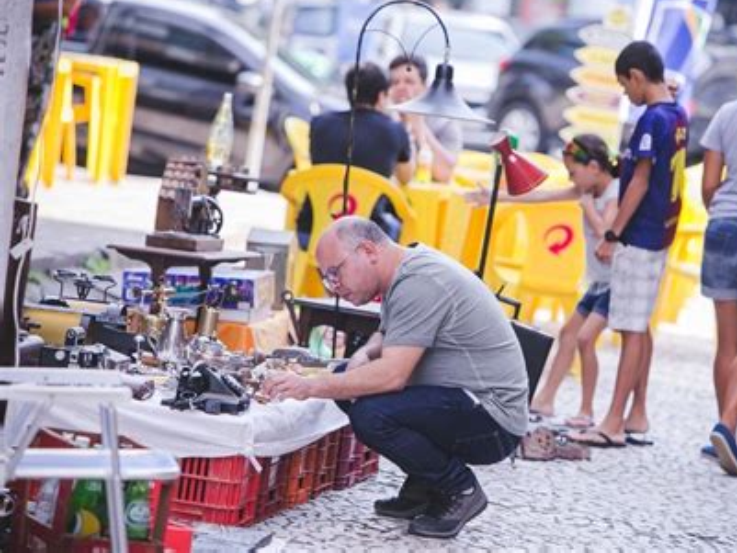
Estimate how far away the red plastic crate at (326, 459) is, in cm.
1063.2
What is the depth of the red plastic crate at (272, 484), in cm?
984.7
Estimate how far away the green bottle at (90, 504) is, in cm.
808.3
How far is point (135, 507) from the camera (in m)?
8.076
